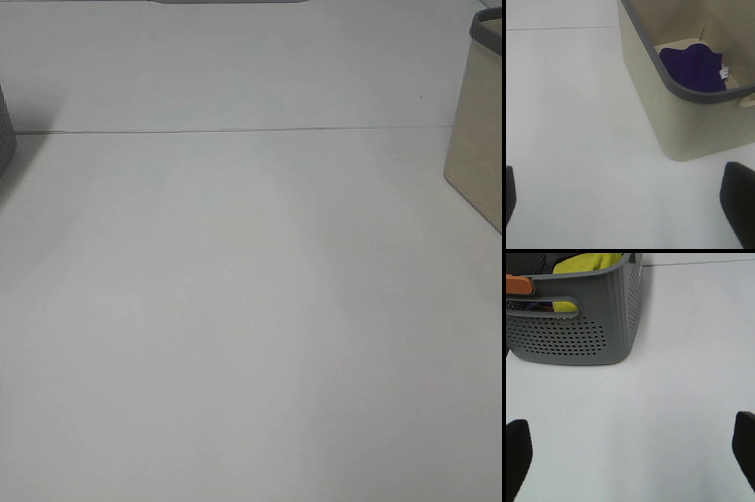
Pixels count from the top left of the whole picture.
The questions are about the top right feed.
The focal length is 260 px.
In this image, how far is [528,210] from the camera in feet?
1.426

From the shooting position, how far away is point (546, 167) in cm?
47.9

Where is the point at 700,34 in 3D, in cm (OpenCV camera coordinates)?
(17.8, -22.9, 67.0)

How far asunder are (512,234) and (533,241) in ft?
0.122

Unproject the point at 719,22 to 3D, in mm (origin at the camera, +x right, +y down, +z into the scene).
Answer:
(203, -235, 603)

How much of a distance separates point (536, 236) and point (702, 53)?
0.489 metres

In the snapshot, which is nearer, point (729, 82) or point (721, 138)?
point (721, 138)

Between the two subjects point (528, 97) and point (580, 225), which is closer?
point (580, 225)

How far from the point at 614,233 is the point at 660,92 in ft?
0.768

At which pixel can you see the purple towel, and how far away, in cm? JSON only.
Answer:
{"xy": [692, 67], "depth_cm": 57.6}

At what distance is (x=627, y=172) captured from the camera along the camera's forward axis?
1.570ft

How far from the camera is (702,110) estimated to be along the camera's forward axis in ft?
1.115

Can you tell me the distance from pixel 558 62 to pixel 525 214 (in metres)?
0.365

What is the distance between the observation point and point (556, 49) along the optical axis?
0.664m

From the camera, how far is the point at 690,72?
570mm

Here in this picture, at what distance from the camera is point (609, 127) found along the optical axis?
53.3 cm

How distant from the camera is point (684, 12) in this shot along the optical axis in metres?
0.611

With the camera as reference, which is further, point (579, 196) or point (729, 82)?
point (729, 82)
